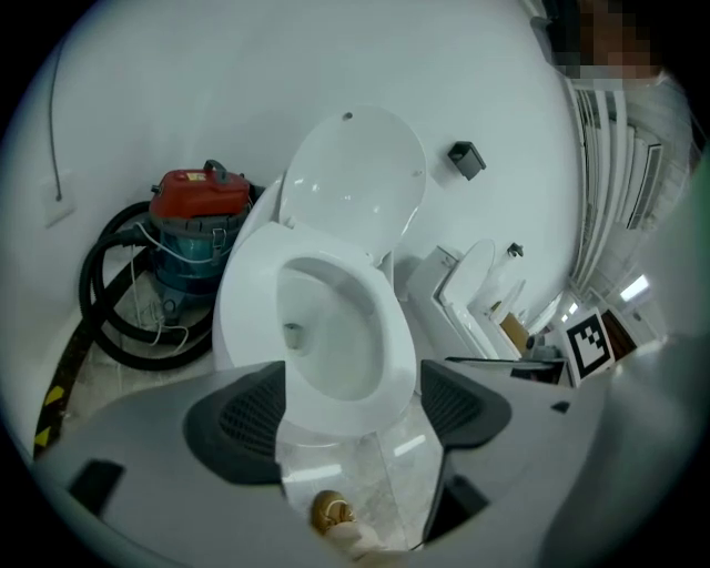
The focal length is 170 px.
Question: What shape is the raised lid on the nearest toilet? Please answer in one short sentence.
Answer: The raised lid is a rounded oval.

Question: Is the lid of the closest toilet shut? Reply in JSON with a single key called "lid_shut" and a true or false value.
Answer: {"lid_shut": false}

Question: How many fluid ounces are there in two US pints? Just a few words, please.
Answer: 32 US fluid ounces

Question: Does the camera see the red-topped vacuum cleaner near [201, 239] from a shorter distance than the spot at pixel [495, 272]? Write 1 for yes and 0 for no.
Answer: 1

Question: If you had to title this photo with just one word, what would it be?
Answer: Toilets

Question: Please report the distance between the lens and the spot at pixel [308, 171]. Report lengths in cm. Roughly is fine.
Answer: 35

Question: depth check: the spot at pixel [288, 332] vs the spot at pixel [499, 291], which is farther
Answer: spot at pixel [499, 291]

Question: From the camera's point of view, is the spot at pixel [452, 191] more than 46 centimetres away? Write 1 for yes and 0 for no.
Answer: 1

